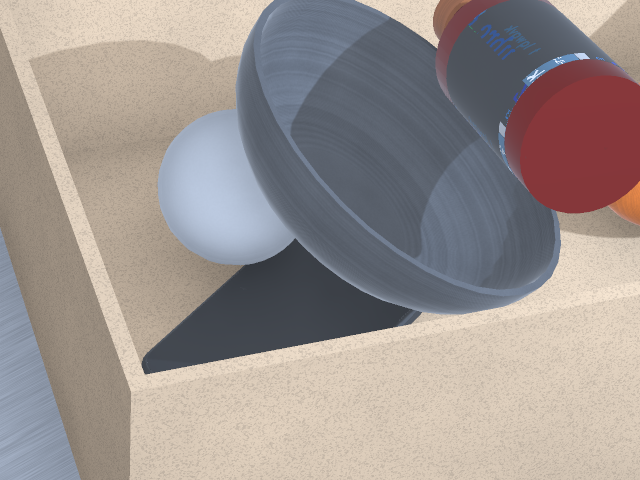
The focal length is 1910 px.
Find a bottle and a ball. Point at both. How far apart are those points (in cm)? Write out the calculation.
Bottle: pixel (542, 99), depth ~ 69.7 cm
Ball: pixel (217, 195), depth ~ 75.8 cm
Difference in the image plane ~ 12.6 cm
Depth difference = 75.8 - 69.7 = 6.1 cm
Total distance = sqrt(difference in the image plane**2 + depth difference**2) = sqrt(12.6**2 + 6.1**2) = 14.0 cm
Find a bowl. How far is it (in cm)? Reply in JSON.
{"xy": [384, 163], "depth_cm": 79.9}
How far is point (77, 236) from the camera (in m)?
0.642
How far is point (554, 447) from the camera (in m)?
0.685
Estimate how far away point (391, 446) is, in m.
0.654
